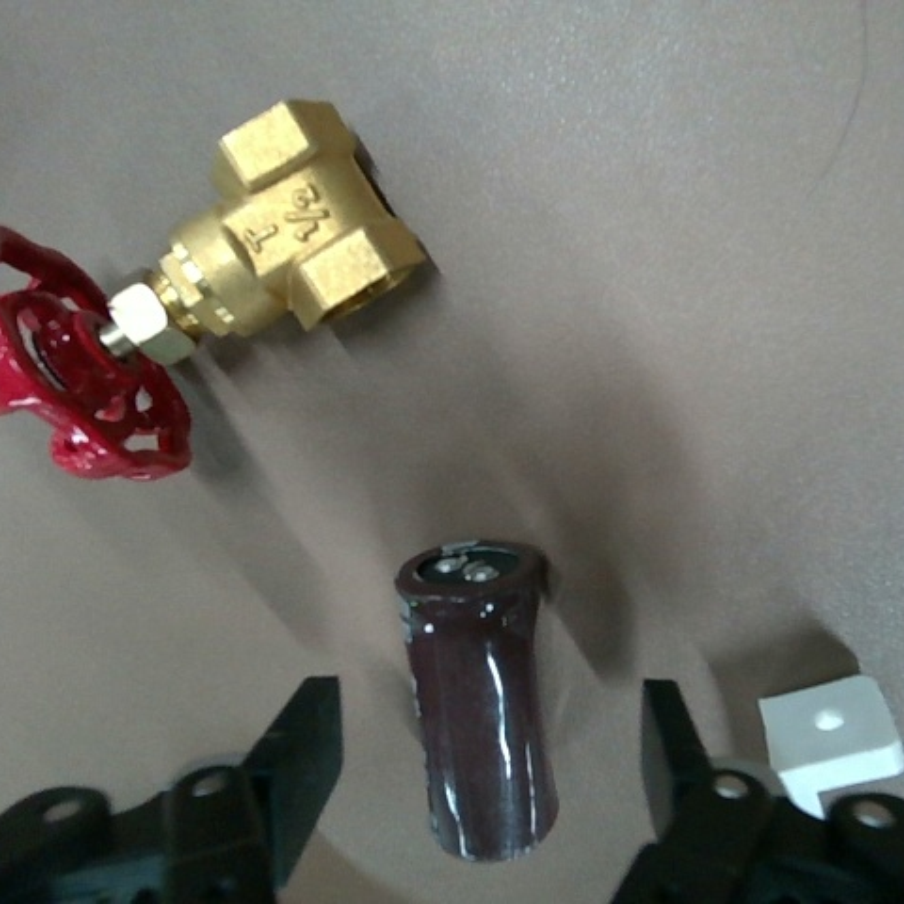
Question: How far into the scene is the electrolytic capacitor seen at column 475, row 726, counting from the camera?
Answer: Approx. 140mm

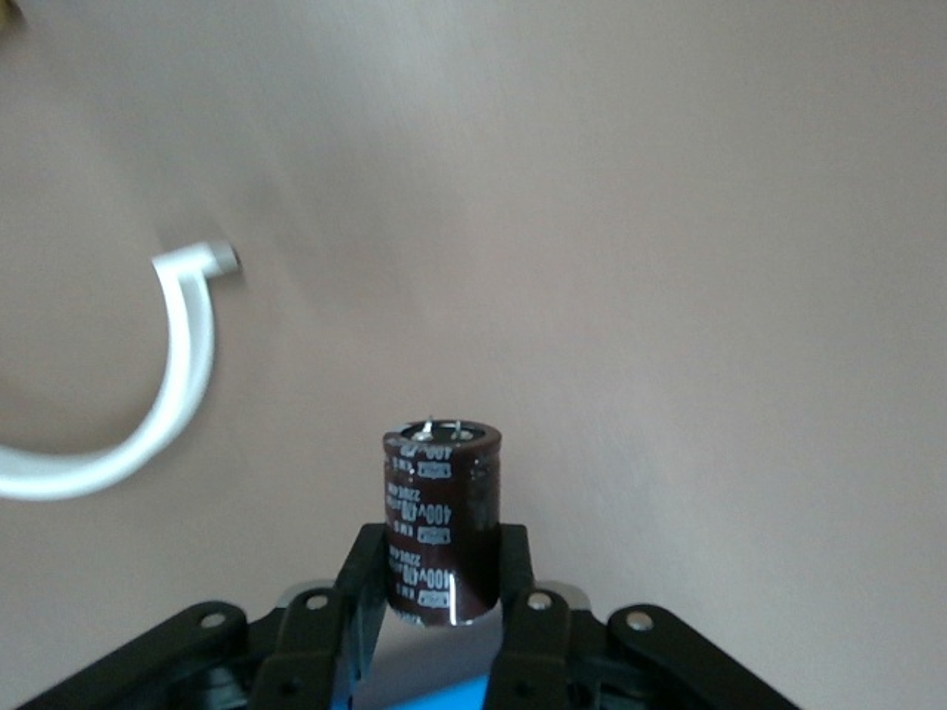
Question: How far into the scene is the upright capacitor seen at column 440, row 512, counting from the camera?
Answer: Approx. 135mm

